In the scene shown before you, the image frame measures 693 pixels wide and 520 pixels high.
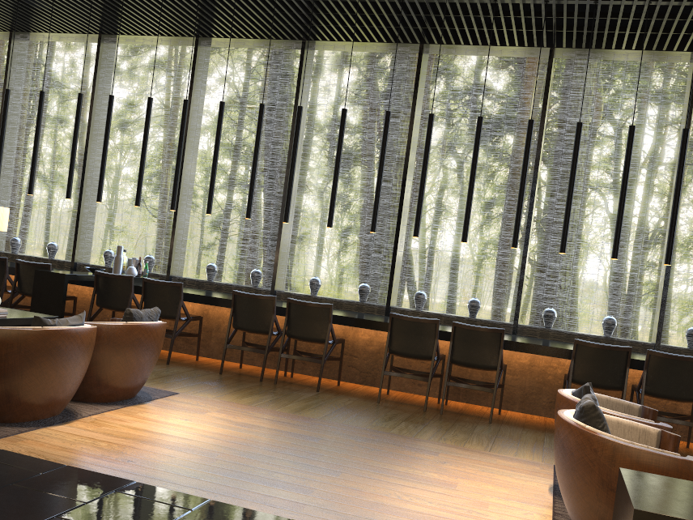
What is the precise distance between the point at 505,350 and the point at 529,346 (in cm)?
42

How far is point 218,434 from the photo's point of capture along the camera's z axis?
4.57m

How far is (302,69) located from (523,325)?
163 inches

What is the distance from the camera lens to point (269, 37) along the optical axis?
916 centimetres

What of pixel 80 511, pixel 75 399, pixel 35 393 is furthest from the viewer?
pixel 75 399

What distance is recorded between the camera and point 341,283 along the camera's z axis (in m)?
22.3

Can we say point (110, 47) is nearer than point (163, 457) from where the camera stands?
No

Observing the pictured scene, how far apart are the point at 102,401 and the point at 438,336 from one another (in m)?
2.93

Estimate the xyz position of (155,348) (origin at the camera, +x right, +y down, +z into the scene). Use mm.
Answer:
(-1386, 646, 5177)

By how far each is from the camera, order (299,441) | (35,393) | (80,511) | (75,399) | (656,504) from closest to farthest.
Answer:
1. (656,504)
2. (80,511)
3. (35,393)
4. (299,441)
5. (75,399)

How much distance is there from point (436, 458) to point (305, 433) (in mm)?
910

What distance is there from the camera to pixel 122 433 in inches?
169

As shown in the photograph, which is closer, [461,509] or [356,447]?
[461,509]

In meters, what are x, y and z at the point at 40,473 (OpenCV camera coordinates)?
(-1.46, 1.02, 3.37)

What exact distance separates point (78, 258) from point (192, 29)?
3.48 meters

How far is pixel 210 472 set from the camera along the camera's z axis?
12.3 feet

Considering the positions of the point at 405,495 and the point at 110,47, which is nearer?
the point at 405,495

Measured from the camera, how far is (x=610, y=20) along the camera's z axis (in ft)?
25.6

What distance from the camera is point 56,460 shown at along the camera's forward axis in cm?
361

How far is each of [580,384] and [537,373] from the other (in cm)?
80

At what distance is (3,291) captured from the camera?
7.77 meters

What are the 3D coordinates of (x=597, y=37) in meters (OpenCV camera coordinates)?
(2.77, -2.45, 8.03)

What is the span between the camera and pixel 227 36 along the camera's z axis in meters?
9.32
